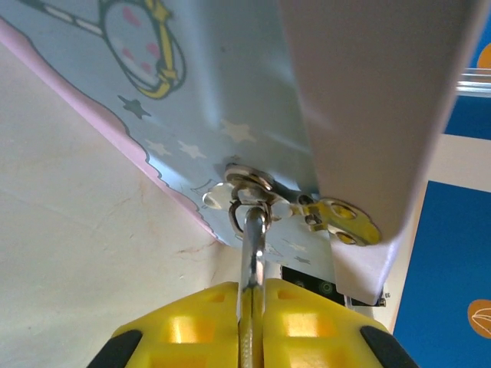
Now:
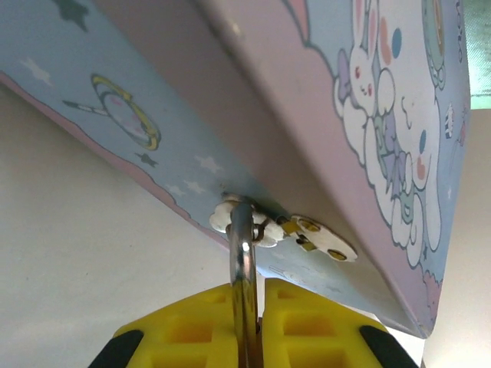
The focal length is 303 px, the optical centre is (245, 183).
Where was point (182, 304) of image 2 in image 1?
on the gripper
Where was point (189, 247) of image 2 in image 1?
[114, 320]
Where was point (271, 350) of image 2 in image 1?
on the gripper
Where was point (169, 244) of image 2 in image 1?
[89, 320]
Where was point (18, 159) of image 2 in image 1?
out of view
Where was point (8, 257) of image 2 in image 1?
out of view
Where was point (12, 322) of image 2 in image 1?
out of view
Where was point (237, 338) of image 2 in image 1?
on the gripper
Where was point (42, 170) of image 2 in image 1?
out of view
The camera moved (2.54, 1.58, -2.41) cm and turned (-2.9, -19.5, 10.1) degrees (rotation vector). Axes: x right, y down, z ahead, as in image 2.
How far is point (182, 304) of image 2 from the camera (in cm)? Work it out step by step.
Same point in image 1: it moves with the camera, so can't triangulate
Depth by eye: about 7.4 cm
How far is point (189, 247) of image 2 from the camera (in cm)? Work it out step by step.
Same point in image 1: (114, 320)
Lens distortion: small
With the camera's turn undone = (114, 320) rotated by (2.9, 19.5, -10.1) degrees = (247, 304)
Parallax in x = 247 - 189 = 58 px
Pixels from centre = 247 - 245 = 2 px
Depth = (focal length * move right - pixels from centre * move ahead) / parallax = (303 * 2.54 - 2 * (-2.41)) / 58 = (769.62 - (-4.82)) / 58 = 774.44 / 58 = 13.4 cm
